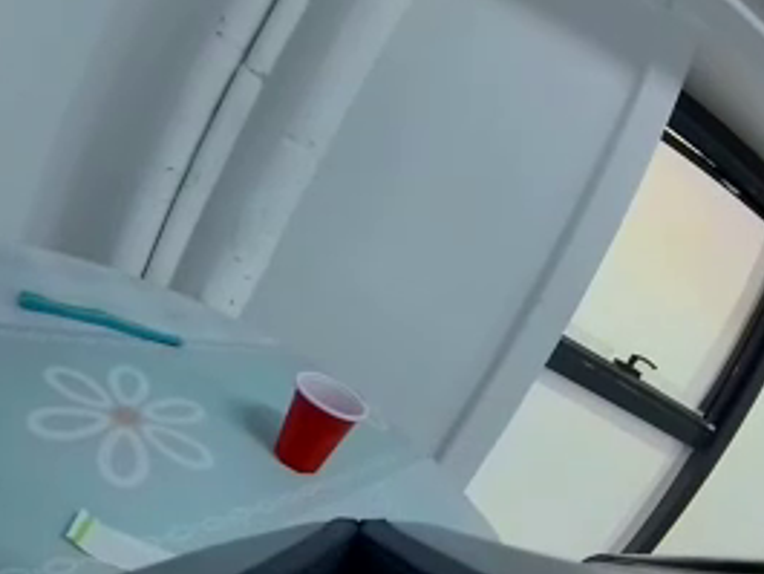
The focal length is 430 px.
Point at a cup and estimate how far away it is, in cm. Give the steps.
Position in the image: (321, 413)
Edges: (306, 471), (336, 380)
Apparent size = √((336 - 306)² + (471 - 380)²) = 96 px
Actual size ≈ 9.1 cm
Depth = focal length × actual size / apparent size = 430 × 9.1 / 96 = 40.8 cm
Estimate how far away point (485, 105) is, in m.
0.83
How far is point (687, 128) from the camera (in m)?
1.06
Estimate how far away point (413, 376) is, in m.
0.95
